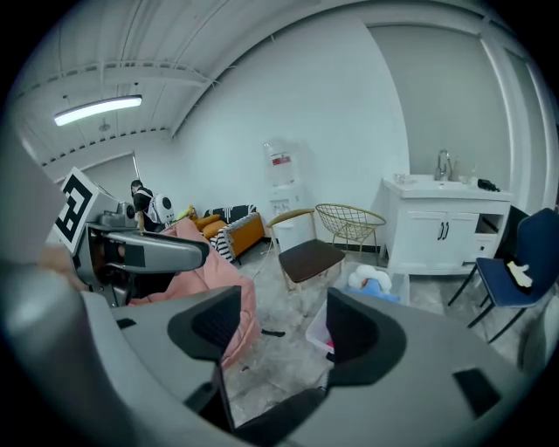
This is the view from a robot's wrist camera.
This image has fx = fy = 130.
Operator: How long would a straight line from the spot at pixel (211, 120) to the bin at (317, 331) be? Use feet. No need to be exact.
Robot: 9
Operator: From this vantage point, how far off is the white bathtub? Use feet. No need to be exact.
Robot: no white bathtub in this image
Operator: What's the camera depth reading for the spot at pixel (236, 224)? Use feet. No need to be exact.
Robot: 5
